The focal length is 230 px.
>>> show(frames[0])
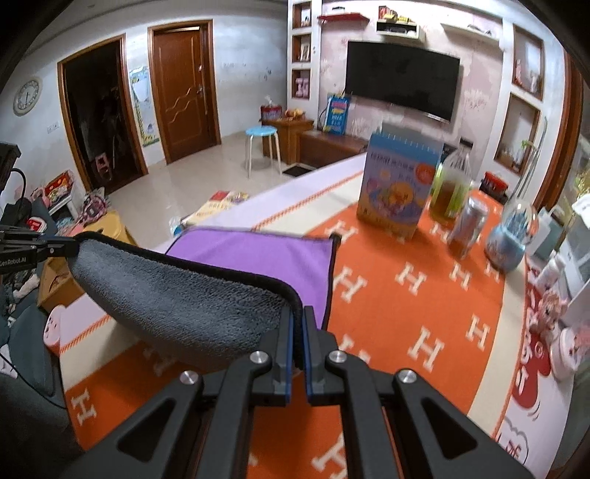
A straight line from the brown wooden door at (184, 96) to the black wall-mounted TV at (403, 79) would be two hundred eighty-four centimetres long.
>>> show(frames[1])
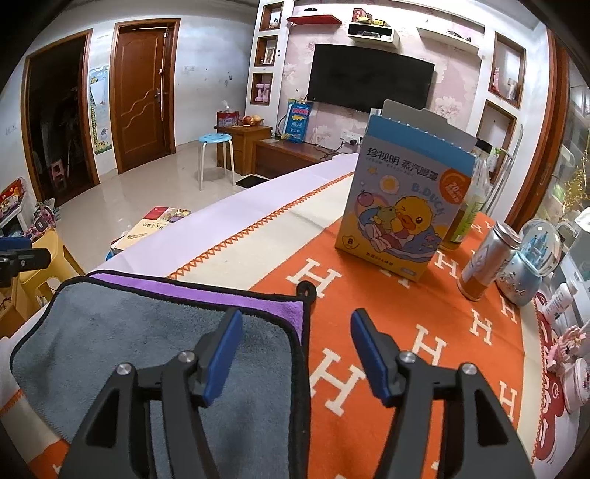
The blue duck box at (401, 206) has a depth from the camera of twenty-two centimetres.
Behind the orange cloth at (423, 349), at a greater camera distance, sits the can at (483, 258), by three centimetres.
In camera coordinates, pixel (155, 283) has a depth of twenty-one centimetres.
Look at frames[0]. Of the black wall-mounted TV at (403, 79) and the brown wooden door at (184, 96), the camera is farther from the brown wooden door.
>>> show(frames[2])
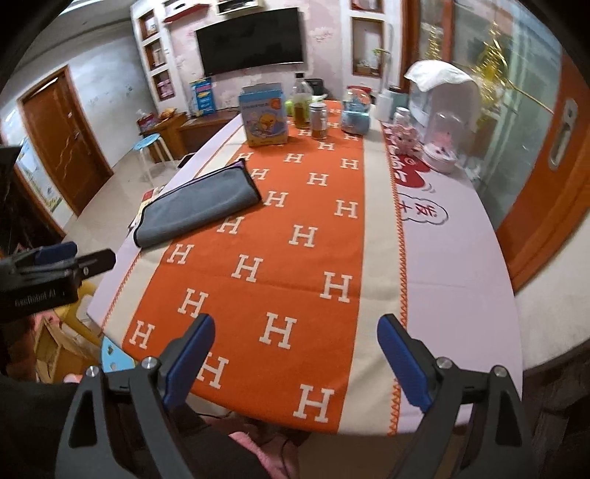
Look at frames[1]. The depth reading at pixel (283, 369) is sixteen centimetres.
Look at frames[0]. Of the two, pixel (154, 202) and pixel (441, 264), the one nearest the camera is pixel (441, 264).
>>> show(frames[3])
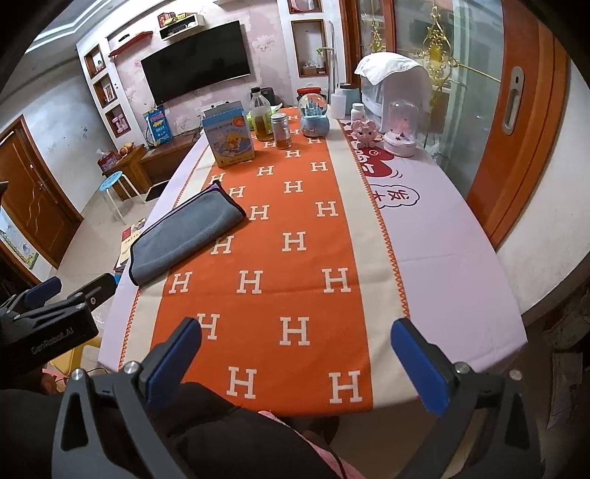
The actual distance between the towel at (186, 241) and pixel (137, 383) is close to forty-four centimetres.
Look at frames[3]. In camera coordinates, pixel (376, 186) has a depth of fifty-one centimetres.
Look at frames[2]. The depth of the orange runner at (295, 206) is forty-five centimetres.
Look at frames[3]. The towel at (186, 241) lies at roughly forty-five centimetres from the camera.
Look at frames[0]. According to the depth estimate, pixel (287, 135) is two hundred fourteen centimetres from the camera.
